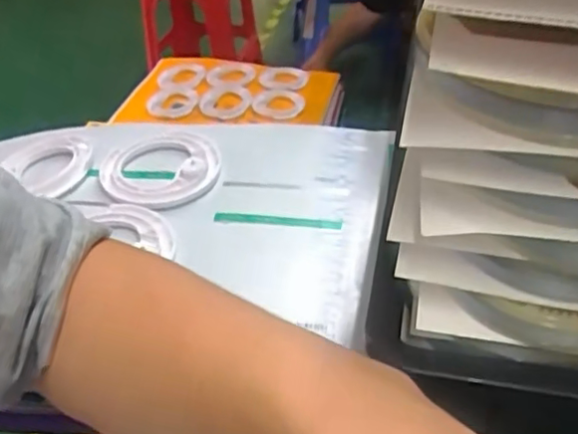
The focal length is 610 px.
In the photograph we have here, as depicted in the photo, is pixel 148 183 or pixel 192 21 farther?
pixel 192 21

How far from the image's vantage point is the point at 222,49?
2140 mm

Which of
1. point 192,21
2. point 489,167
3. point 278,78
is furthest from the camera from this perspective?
point 192,21

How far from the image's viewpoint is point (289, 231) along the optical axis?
2.119 feet

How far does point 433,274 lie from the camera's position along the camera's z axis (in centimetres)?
28.5

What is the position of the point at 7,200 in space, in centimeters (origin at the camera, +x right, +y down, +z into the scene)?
(-13.0, -0.8, 28.3)

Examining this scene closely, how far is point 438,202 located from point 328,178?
1.489 ft

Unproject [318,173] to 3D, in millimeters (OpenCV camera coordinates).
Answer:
(34, -50, 703)

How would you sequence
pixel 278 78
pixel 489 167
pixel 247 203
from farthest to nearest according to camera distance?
pixel 278 78 > pixel 247 203 > pixel 489 167

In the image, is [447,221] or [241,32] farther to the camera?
[241,32]

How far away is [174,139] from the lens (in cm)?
73.4

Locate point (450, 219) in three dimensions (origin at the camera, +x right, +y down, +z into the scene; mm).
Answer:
(67, 1, 253)

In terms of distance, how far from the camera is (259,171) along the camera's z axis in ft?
2.320

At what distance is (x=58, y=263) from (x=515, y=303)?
0.215 m

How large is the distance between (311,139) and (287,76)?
3.156 ft

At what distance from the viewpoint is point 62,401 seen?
32.0cm

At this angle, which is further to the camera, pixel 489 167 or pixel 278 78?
pixel 278 78

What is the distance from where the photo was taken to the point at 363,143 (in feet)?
2.432

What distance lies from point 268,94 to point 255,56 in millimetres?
681

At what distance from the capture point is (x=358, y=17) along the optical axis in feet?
6.452

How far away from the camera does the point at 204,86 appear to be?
62.03 inches

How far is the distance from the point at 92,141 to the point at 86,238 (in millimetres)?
474

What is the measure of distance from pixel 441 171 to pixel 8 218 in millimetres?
190
